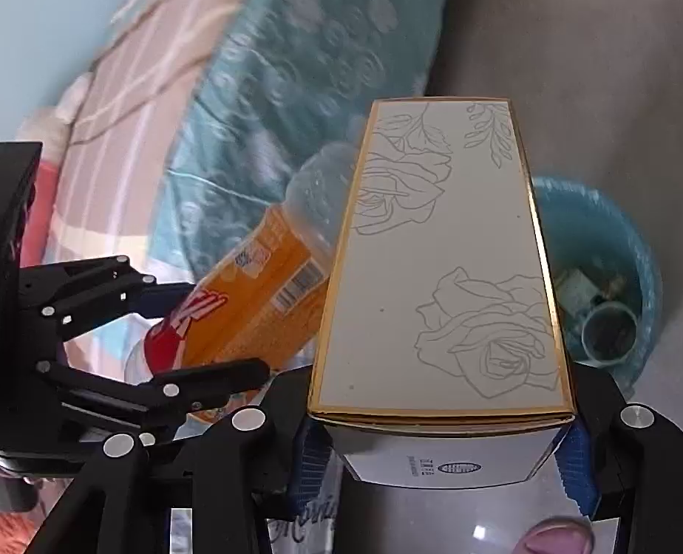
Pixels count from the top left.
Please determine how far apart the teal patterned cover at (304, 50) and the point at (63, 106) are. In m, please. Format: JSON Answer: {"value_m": 1.293}
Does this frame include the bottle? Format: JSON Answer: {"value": true}
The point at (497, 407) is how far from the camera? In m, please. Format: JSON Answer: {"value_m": 0.079}
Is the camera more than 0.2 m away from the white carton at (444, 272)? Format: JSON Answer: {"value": false}
